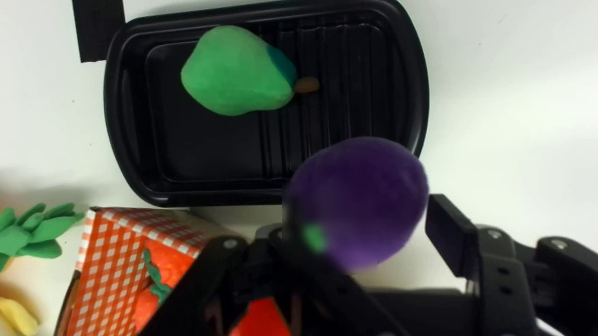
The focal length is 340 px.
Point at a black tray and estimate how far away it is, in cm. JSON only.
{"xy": [210, 154], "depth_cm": 30.0}
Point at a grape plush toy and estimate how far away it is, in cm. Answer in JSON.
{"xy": [369, 186], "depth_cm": 14.1}
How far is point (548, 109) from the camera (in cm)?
25.8
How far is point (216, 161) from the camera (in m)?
0.300
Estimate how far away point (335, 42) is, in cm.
26.9
